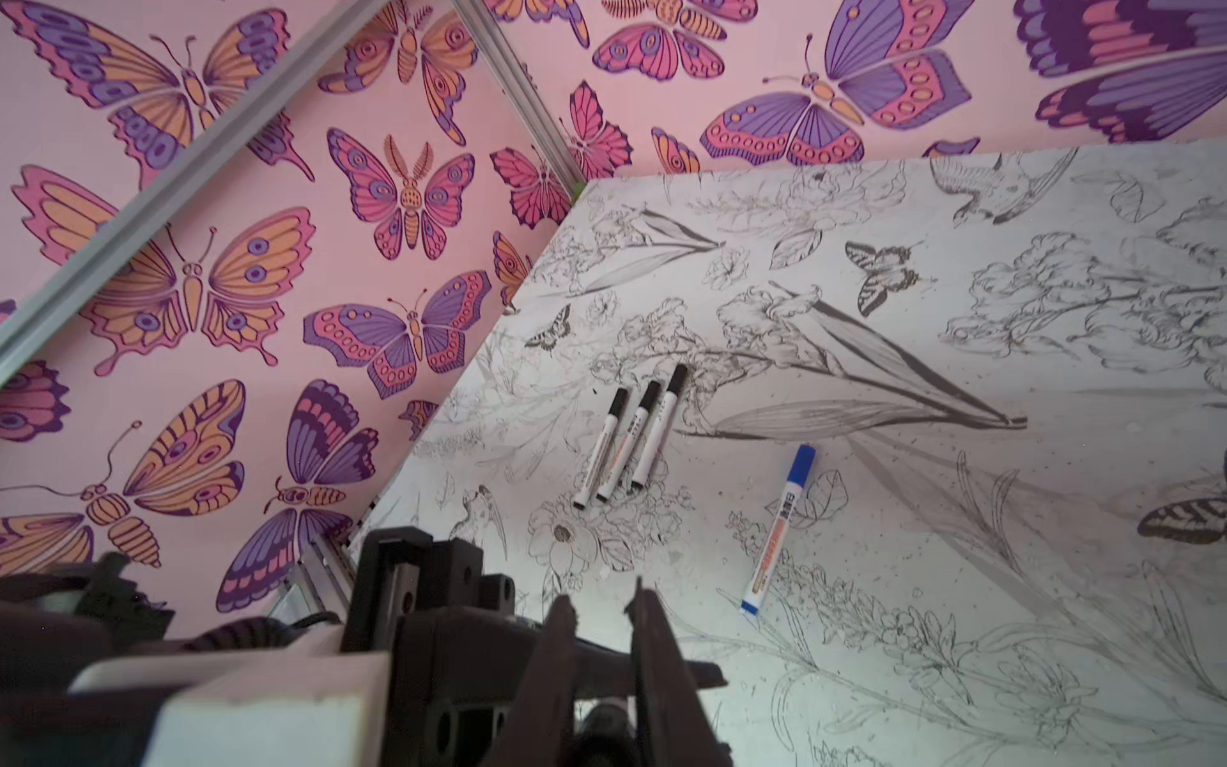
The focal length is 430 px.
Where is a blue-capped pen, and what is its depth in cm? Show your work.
Pixel: (777, 528)
Opposite edges: (747, 614), (809, 446)
Apparent size = √((809 - 747)² + (614 - 446)²) = 179 px
True size ≈ 13.7 cm
Depth = focal length · true size / apparent size = 430 · 13.7 / 179 = 32.9 cm
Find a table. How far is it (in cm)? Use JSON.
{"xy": [962, 663], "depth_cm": 27.0}
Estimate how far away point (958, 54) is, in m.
0.403
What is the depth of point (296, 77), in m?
0.512
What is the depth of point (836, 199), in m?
0.502
